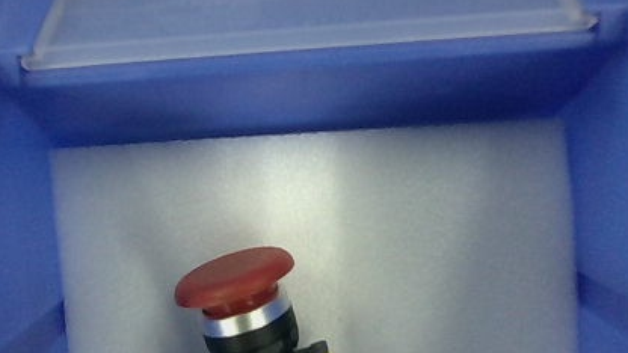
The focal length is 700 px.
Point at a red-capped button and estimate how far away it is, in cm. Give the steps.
Pixel: (234, 284)
Endpoints: (176, 299), (292, 268)
Size in pixels = sqrt((292 - 176)**2 + (299 - 268)**2) = 120 px
Real size ~ 3.7 cm
Depth = focal length * real size / size in pixels = 700 * 3.7 / 120 = 21.6 cm
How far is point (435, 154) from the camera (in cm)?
23.8
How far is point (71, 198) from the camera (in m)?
0.241
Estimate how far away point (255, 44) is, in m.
0.194
